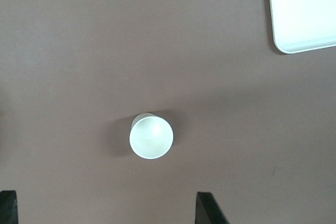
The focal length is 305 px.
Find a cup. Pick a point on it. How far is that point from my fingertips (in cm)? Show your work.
Where the fingertips would meet: at (106, 208), depth ≈ 16.4 cm
Cup: at (150, 135), depth ≈ 54.7 cm
Forward = object depth − fingertip depth = 54.7 − 16.4 = 38.3 cm
Right of the fingertips ≈ 5.6 cm
Down from the fingertips ≈ 1.4 cm
Distance = √(forward² + right² + down²) = √(38.3² + 5.6² + 1.4²) = 38.7 cm
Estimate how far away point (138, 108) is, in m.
0.611
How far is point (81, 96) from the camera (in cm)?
60.2
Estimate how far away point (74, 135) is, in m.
0.613
